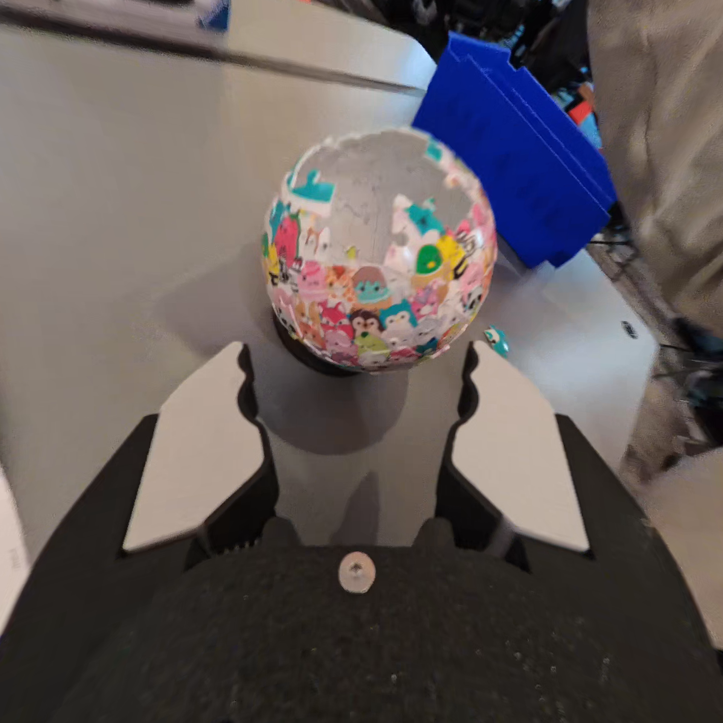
From where the camera sits, does the table at (117, 234) lie nearer than the spot at pixel (514, 170)?
Yes
The ball at (377, 250) and the spot at pixel (289, 459): distance? I need it in inches. A rough figure will do. Tell me briefly.
The distance is about 5 inches.
Does the spot at pixel (504, 505) appear closer to the camera than the ball at (377, 250) in this picture?
Yes
I want to know how far the spot at pixel (289, 459) is from the camera. I need it in inches. A rough figure will do. Tell me briefly.
It's 7 inches away.
Guess how far the spot at pixel (362, 64) is from the lens. I need it in inches. A rough figure will do. Tell me briefly.
Around 18 inches.
